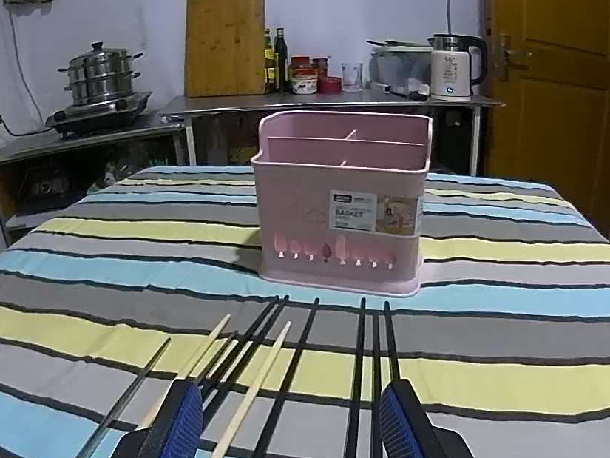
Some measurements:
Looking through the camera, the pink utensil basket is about 0.351 meters away.
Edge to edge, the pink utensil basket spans 0.136 meters.
